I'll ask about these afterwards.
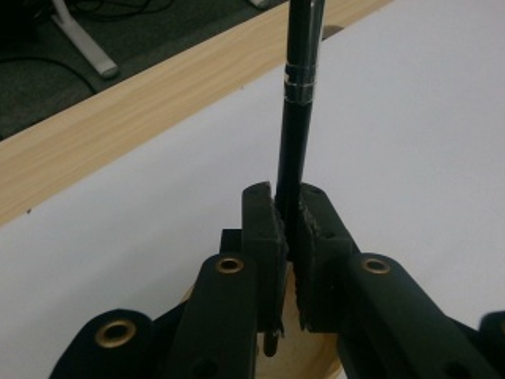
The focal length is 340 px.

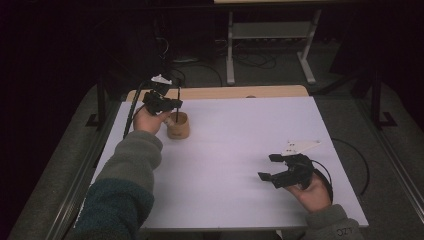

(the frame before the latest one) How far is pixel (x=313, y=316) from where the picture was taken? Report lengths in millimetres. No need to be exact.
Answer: approximately 81 mm
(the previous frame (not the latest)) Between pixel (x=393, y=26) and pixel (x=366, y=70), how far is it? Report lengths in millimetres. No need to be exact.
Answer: approximately 83 mm
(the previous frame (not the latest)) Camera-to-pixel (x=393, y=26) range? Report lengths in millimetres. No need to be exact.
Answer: approximately 371 mm
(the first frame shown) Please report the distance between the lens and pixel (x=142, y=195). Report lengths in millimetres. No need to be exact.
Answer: approximately 256 mm
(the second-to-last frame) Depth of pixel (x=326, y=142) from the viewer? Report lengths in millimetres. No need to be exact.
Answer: approximately 288 mm
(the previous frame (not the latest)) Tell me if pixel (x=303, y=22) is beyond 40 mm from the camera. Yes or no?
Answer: yes
